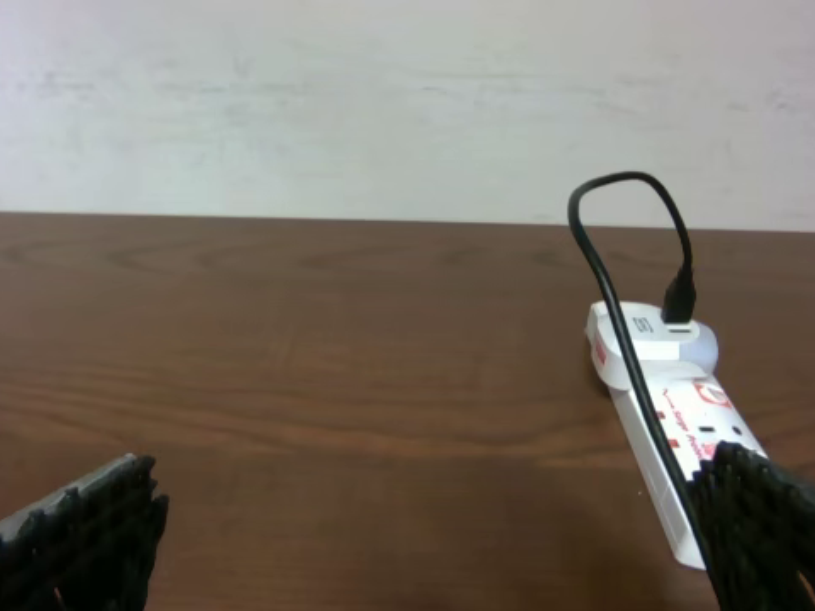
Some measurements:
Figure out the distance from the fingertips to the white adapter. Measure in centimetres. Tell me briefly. It's 26.8 cm.
